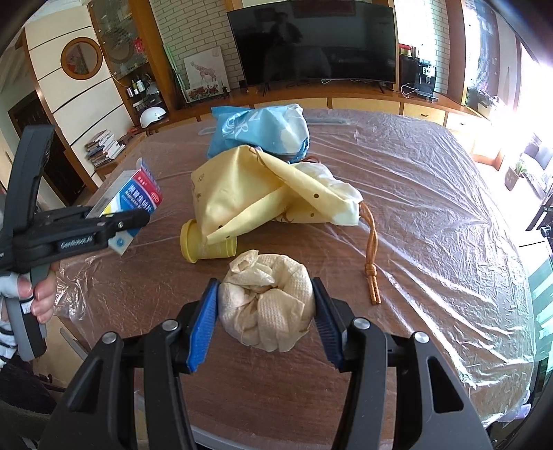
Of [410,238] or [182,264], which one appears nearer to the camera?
[410,238]

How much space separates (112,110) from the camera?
1459 millimetres

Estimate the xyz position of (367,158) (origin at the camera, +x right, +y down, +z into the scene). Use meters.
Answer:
(0.126, -0.094, 0.233)

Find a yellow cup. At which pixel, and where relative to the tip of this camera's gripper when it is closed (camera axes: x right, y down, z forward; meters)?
(207, 242), offset (-0.038, -0.031, -0.001)

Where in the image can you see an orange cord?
[371,248]

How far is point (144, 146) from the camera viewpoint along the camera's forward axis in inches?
16.44

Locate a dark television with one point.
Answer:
[311,45]

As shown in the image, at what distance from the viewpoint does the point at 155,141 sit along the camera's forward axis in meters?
0.42

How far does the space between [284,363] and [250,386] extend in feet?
0.09

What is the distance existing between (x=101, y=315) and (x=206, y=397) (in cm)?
14.6

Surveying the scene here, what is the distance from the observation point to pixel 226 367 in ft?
0.41

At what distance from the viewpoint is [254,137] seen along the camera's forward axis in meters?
0.23

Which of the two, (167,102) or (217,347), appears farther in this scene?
(167,102)

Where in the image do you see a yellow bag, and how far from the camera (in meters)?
(263, 193), 0.139 meters

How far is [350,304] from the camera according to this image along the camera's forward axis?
137 millimetres

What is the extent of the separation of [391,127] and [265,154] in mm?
283

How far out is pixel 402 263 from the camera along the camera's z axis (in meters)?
0.14

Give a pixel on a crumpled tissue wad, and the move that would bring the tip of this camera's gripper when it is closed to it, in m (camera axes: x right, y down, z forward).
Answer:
[268, 302], offset (0.000, -0.004, -0.030)

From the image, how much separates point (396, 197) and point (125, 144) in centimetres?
209.4

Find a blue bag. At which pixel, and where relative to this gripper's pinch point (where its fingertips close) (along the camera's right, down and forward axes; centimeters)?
(258,132), offset (-1.0, -15.5, 10.1)

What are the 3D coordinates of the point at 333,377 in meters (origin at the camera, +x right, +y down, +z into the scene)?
(0.043, 0.092, 0.109)

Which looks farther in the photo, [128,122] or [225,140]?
[128,122]

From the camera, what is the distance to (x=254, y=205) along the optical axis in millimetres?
133
